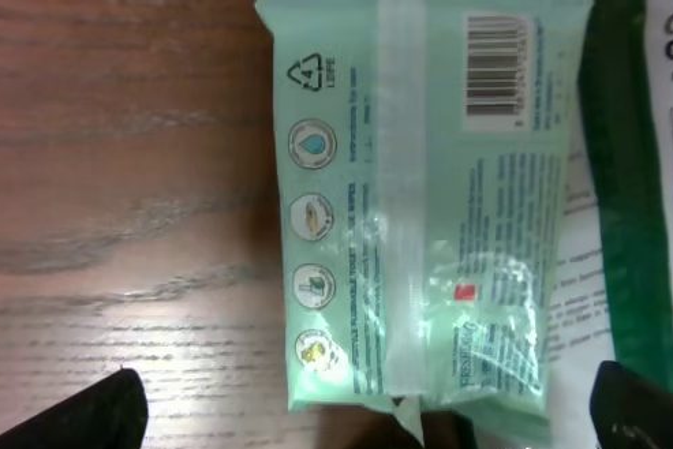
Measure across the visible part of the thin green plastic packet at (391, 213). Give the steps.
Actual span ≈ 7.2 cm
Opposite edges: (281, 213), (560, 213)
Span in pixels = 560 - 281 = 279 px
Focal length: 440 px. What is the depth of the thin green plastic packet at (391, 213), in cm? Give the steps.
Depth = focal length * actual span / span in pixels = 440 * 7.2 / 279 = 11.4 cm
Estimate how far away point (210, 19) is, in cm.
12.0
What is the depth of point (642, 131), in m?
0.121
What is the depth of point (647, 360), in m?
0.139
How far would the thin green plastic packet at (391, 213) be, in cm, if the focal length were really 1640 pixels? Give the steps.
Depth = focal length * actual span / span in pixels = 1640 * 7.2 / 279 = 42.3 cm
